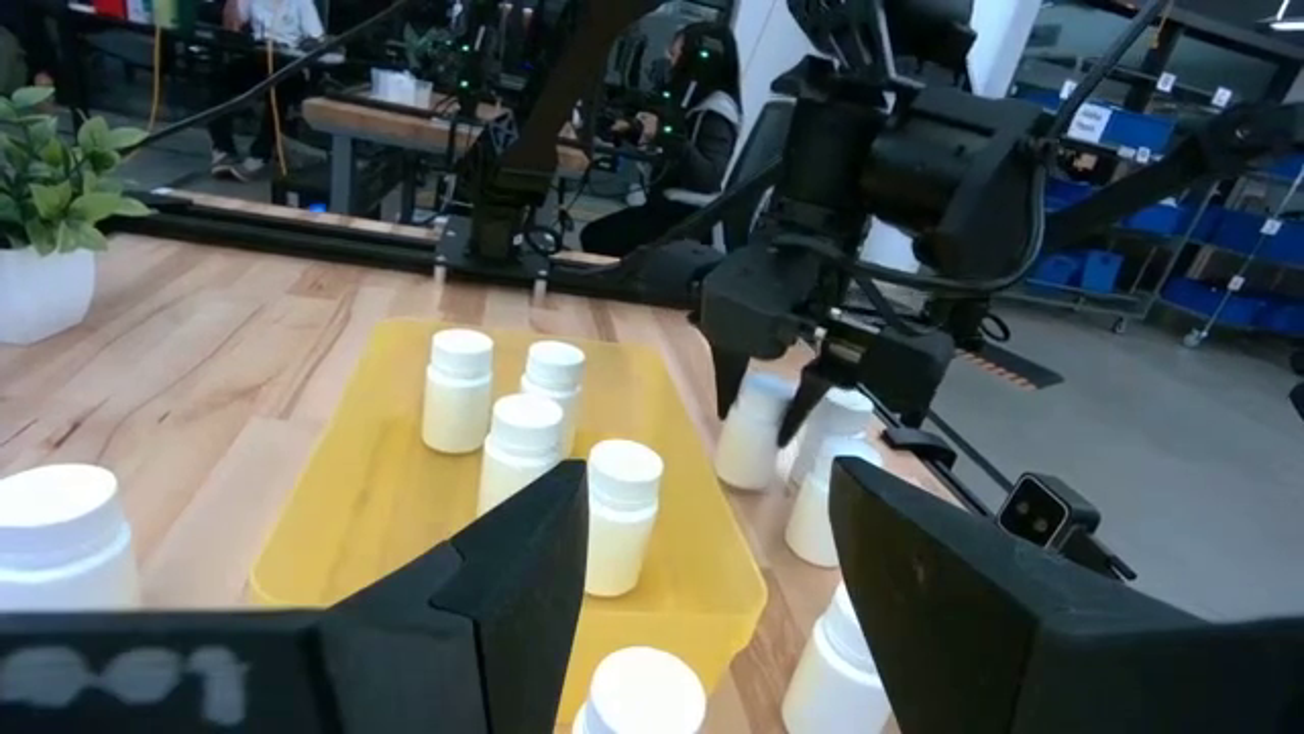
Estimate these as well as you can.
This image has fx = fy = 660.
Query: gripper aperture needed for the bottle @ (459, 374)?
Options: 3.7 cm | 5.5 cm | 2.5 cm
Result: 3.7 cm
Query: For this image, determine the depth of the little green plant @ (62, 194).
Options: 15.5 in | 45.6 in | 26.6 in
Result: 15.5 in
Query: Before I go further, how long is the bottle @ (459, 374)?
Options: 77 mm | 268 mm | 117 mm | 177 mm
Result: 77 mm
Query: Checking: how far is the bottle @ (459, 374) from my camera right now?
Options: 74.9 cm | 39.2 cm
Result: 39.2 cm
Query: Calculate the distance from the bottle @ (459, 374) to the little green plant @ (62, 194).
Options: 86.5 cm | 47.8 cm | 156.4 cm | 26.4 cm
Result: 26.4 cm
